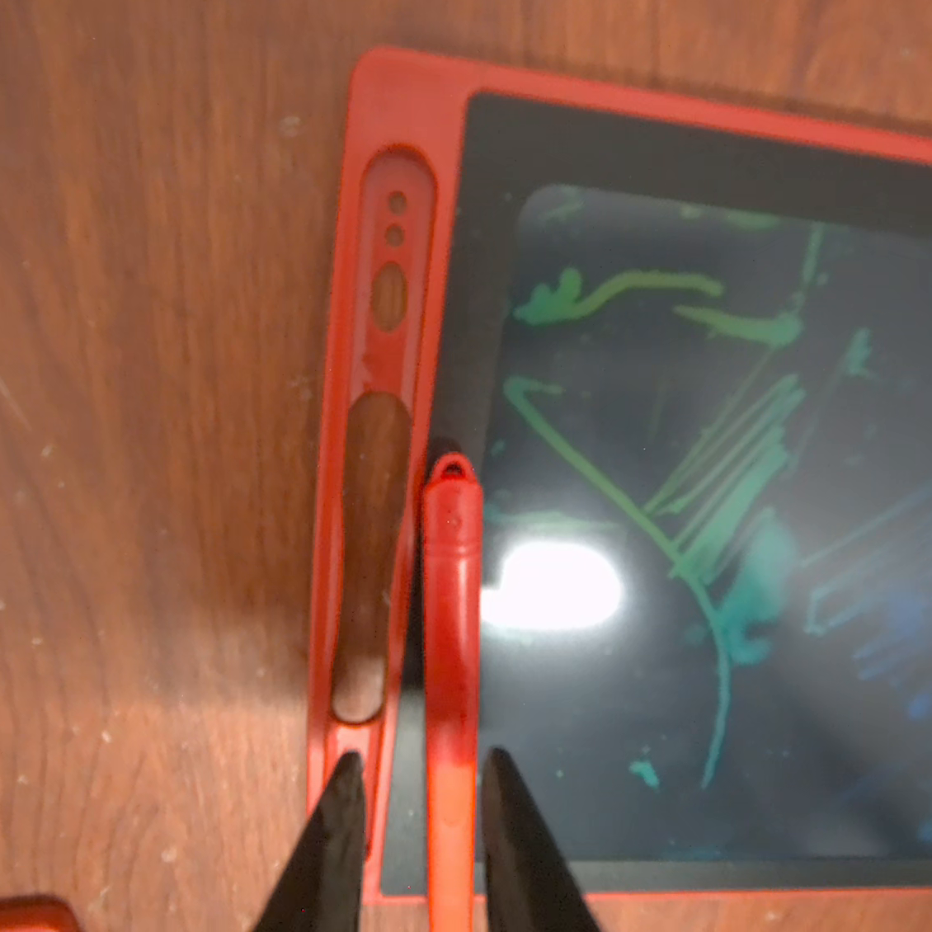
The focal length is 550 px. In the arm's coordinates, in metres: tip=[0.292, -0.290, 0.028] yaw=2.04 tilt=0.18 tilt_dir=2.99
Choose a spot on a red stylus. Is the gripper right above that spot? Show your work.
Red stylus: pixel (450, 628)
Where the gripper would land: (430, 764)
Gap right in the picture ≈ 0.003 m
Gap up in the picture ≈ 0.025 m
Picture right, in the arm's axes = (cos(yaw), sin(yaw)) = (cos(2.04), sin(2.04)) = (-0.452, 0.892)
Picture up, in the arm's axes = (-sin(yaw), cos(yaw)) = (-0.892, -0.452)
Move = gap right × picture right + gap up × picture up = 0.003 × (-0.452, 0.892) + 0.025 × (-0.892, -0.452) = (-0.024, -0.009) m
Target = tip + move = (0.292, -0.290) + (-0.024, -0.009) = (0.268, -0.299) m
Distance to move = √((-0.024)² + (-0.009)²) = 0.026 m
Lined up (within 0.02 m)? 0.026 ≥ 0.02, so no
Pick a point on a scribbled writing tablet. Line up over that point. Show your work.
Scribbled writing tablet: pixel (848, 543)
Where the gripper would land: (430, 764)
Gap right in the picture ≈ 0.076 m
Gap up in the picture ≈ 0.032 m
Picture right, in the arm's axes = (cos(yaw), sin(yaw)) = (cos(2.04), sin(2.04)) = (-0.452, 0.892)
Picture up, in the arm's axes = (-sin(yaw), cos(yaw)) = (-0.892, -0.452)
Move = gap right × picture right + gap up × picture up = 0.076 × (-0.452, 0.892) + 0.032 × (-0.892, -0.452) = (-0.063, 0.053) m
Target = tip + move = (0.292, -0.290) + (-0.063, 0.053) = (0.229, -0.237) m
Distance to move = √((-0.063)² + 0.053²) = 0.082 m
Lined up before the move (within 0.02 m)? 0.082 ≥ 0.02, so no
